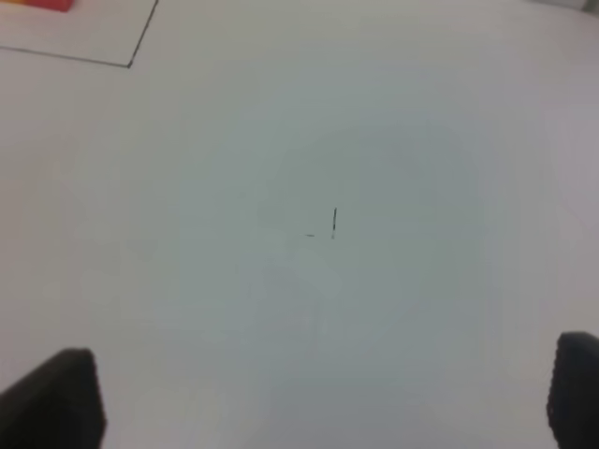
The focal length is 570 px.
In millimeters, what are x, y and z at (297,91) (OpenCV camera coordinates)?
(-4, -127, 538)

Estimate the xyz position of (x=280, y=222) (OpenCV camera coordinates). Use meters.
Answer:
(-0.017, -0.003, 0.453)

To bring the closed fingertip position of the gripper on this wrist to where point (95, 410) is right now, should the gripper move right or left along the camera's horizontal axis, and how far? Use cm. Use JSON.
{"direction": "left", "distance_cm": 4.4}

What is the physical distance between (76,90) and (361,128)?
0.25 metres

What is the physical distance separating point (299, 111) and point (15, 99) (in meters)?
0.24

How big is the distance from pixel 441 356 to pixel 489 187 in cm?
17.3

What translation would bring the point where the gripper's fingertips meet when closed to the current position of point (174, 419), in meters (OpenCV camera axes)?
(-0.082, 0.092, 0.239)

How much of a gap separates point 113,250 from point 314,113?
8.61 inches

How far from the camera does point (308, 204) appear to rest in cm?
46.6

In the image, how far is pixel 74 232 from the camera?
42.3 cm

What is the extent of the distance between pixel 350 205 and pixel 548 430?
0.710 feet

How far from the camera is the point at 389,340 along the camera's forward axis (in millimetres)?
409

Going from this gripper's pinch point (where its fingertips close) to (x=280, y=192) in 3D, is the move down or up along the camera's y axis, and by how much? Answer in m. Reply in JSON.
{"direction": "up", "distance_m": 0.057}

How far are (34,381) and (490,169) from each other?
18.67 inches

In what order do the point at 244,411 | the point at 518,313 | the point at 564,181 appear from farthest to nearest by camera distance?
1. the point at 564,181
2. the point at 518,313
3. the point at 244,411

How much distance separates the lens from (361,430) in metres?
0.37

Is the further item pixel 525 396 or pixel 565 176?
pixel 565 176

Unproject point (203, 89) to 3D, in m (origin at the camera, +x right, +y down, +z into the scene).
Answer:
(-0.089, -0.124, 0.522)

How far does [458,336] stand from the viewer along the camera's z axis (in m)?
0.42

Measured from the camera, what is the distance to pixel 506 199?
49.8 cm

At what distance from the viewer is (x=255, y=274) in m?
0.42

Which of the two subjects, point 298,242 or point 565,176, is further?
point 565,176

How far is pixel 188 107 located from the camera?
1.664 ft

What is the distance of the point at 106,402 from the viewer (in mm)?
359

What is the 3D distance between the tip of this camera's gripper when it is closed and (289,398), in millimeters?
269

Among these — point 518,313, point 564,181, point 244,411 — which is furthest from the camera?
point 564,181
